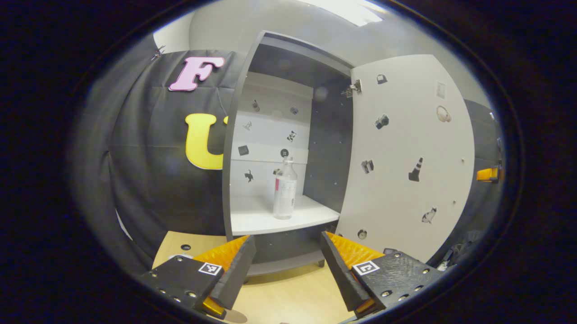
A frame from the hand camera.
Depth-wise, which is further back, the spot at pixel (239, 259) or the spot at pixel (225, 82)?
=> the spot at pixel (225, 82)
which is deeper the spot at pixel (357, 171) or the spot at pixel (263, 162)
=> the spot at pixel (263, 162)
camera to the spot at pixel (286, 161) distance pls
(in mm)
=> 405mm
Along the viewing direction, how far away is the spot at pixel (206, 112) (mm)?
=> 617mm
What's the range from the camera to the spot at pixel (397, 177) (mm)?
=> 284mm
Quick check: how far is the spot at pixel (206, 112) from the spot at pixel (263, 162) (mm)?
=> 443mm
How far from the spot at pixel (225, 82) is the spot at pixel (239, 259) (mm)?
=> 916mm
